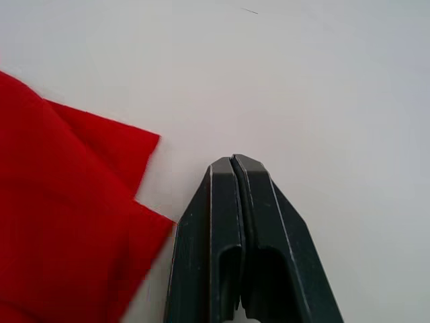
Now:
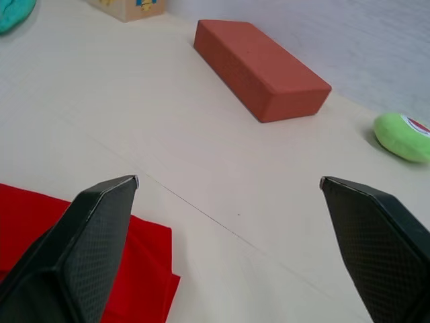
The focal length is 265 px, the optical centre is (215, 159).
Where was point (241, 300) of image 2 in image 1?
[302, 72]
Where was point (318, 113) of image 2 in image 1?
out of view
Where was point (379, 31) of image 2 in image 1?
out of view
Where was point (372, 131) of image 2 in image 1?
out of view
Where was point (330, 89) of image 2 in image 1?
out of view
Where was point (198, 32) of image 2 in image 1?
out of view
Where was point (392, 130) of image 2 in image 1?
out of view
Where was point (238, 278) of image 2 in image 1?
[291, 63]
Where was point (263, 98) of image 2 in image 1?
out of view
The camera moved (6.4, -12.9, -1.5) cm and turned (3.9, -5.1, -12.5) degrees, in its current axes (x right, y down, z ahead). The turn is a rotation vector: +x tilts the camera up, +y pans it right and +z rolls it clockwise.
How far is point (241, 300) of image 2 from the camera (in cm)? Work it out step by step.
Same point in image 1: (302, 72)
Lens distortion: small
Without the rotation = (302, 72) rotated by (-3.9, 5.1, 12.5) degrees = (342, 112)
Shift in y = 112 - 300 = -188 px
Pixels from centre = 112 - 159 = -47 px
Depth = (focal length × move down - pixels from centre × move ahead) / shift = (265 × (-12.9) - (-47) × (-1.5)) / (-188) = (-3418.5 - 70.5) / (-188) = -3489 / (-188) = 18.6 cm
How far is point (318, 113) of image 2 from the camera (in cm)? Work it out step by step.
Same point in image 1: out of view, so can't triangulate
Depth by eye ≈ 42.0 cm
